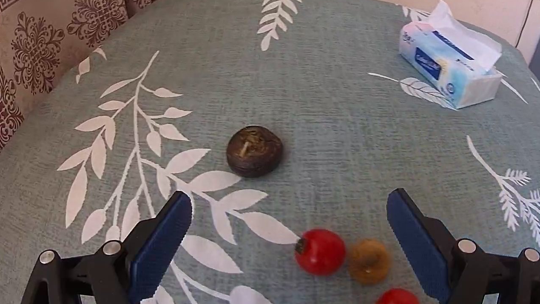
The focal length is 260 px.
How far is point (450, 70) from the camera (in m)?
0.24
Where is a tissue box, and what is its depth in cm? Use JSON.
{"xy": [427, 49], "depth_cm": 27.3}
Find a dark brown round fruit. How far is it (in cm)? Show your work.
Position in the image: (254, 148)
Edges: (226, 151), (282, 151)
Apparent size = 282 - 226 = 56 px
Physical size ≈ 4.1 cm
Distance from the camera = focal length · physical size / apparent size = 260 · 4.1 / 56 = 19.0 cm
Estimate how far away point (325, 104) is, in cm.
24.5
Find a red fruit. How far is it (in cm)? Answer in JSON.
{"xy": [321, 248], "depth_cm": 13.0}
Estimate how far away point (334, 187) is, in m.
0.18
